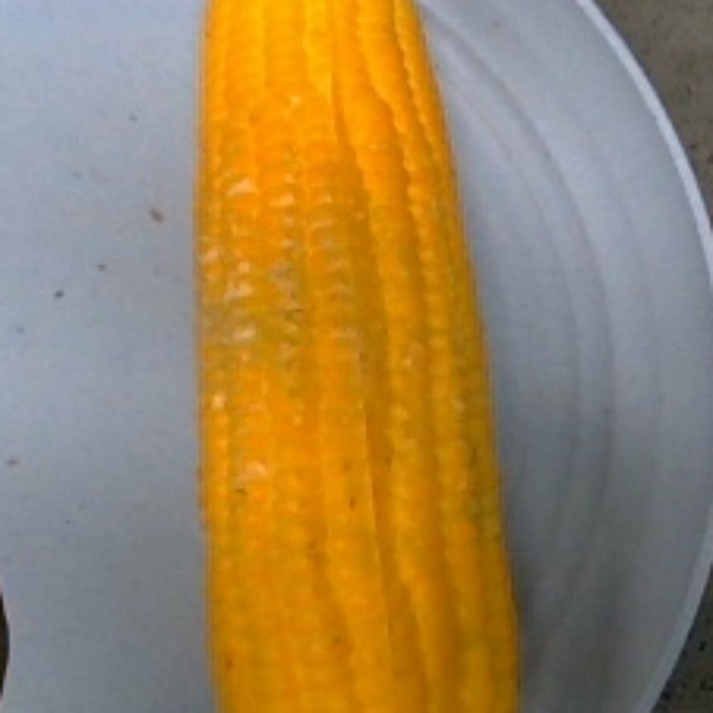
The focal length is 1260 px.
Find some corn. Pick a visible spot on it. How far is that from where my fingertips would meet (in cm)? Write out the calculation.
Where the fingertips would meet: at (494, 594), depth ≈ 10.0 cm
Corn: at (348, 468), depth ≈ 19.0 cm
Forward = object depth − fingertip depth = 19.0 − 10.0 = 9.0 cm
Right of the fingertips ≈ -1.5 cm
Down from the fingertips ≈ 0.1 cm
Distance = √(forward² + right² + down²) = √(9.0² + (-1.5)² + 0.1²) = 9.1 cm
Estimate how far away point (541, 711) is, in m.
0.222
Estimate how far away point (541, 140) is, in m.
0.252
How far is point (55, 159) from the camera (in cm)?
24.2
